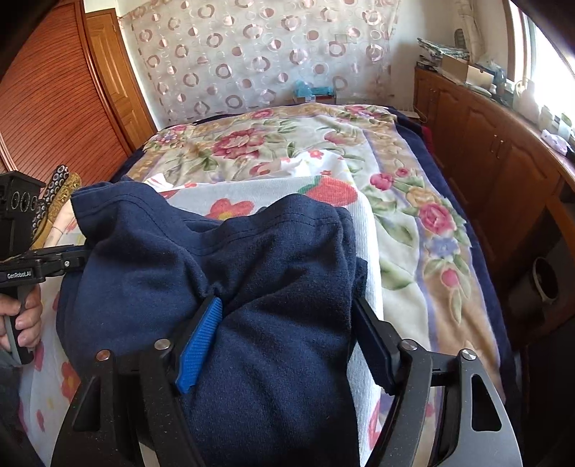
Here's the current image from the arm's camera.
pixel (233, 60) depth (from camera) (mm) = 1313
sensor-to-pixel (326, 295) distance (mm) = 109
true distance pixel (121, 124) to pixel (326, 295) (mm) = 1502
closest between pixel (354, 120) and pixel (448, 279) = pixel (448, 279)
